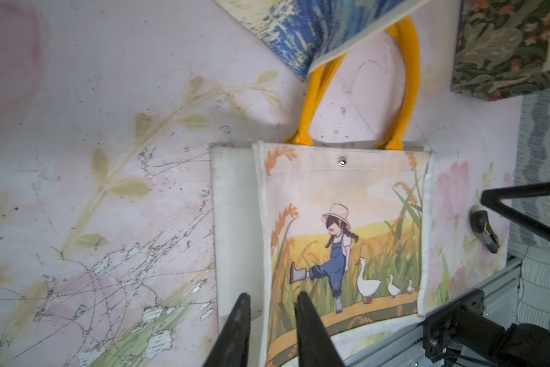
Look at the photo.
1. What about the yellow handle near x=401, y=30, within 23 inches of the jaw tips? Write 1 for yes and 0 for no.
1
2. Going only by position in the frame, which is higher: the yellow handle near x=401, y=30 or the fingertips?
the yellow handle near x=401, y=30
